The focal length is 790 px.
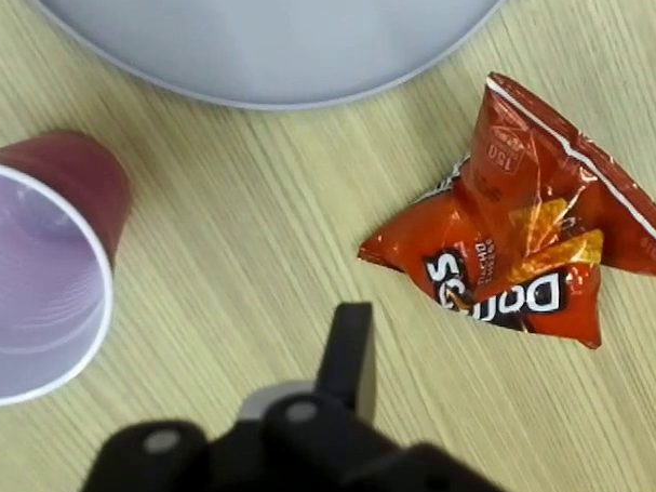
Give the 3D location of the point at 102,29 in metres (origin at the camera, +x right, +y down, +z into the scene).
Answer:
(-0.098, -0.096, 0.369)

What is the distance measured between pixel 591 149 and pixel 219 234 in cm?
18.8

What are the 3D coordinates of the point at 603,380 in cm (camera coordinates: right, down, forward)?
(15.9, 7.8, 44.2)

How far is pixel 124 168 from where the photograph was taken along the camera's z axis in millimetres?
395

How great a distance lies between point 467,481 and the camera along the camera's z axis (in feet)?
0.299

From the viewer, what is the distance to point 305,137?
39.0 centimetres

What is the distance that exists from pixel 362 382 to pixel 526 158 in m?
0.200

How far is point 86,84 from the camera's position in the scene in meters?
0.381

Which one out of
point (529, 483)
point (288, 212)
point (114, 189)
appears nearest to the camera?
point (114, 189)

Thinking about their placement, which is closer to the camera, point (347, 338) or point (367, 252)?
point (347, 338)

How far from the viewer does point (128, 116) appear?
15.20 inches

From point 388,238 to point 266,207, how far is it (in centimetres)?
6.3

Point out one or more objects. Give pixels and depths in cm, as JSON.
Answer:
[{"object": "red chip bag", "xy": [536, 237], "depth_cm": 31.2}]

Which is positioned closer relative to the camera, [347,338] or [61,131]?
[347,338]

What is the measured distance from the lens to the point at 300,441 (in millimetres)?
110

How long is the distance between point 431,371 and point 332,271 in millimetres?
82

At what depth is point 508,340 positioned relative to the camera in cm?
43.0

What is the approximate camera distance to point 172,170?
0.395 m
